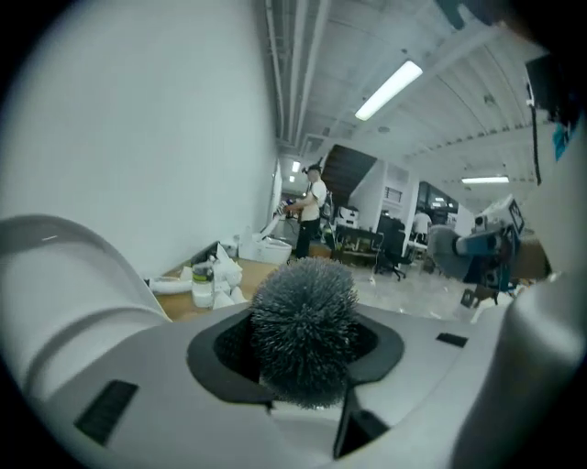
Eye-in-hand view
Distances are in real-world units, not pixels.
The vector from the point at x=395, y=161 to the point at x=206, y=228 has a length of 4.05 m.
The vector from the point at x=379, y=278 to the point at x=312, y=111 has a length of 3.42 m.
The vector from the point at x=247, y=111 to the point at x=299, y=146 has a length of 2.46 m.
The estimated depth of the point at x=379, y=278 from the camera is 2.45 m.
